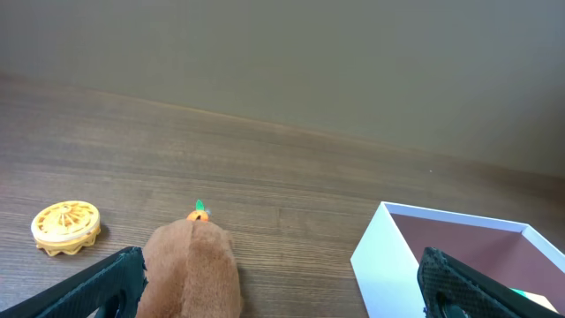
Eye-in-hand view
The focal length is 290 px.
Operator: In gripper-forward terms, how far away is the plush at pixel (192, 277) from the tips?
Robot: 2.5 inches
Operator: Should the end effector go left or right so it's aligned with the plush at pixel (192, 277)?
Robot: left
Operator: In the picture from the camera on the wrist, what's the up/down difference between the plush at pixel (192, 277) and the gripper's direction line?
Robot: down: 3.1 inches
